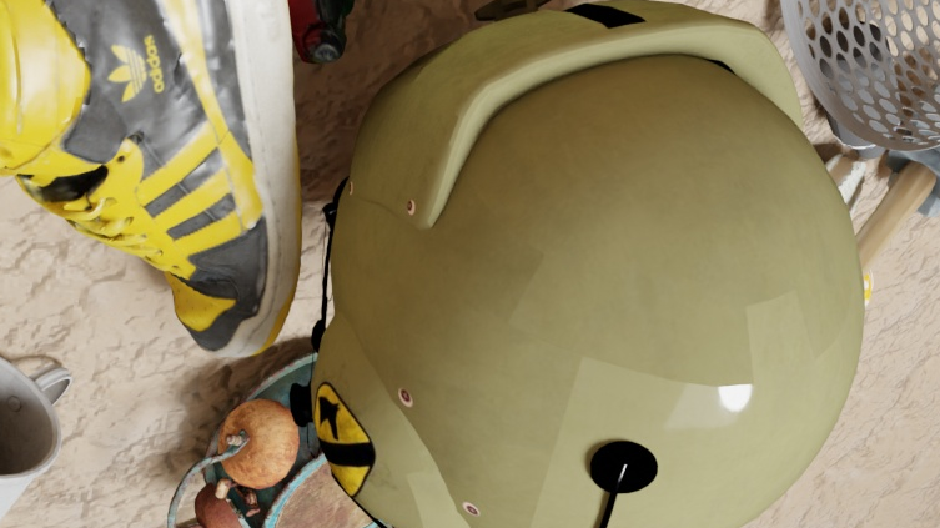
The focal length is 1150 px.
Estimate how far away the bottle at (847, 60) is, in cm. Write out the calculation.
Endpoints: (840, 11), (874, 157)
Real size ≈ 9.4 cm
Size in pixels = sqrt((874 - 840)^2 + (157 - 11)^2) = 150 px
Distance from the camera = focal length * real size / size in pixels = 1150 * 9.4 / 150 = 72.1 cm
